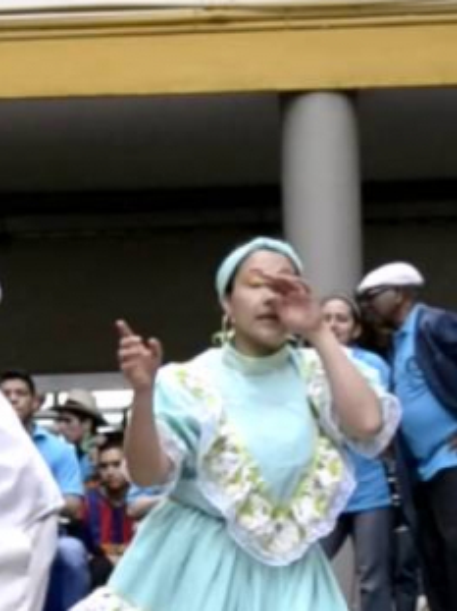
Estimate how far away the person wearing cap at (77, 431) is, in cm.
1706.2
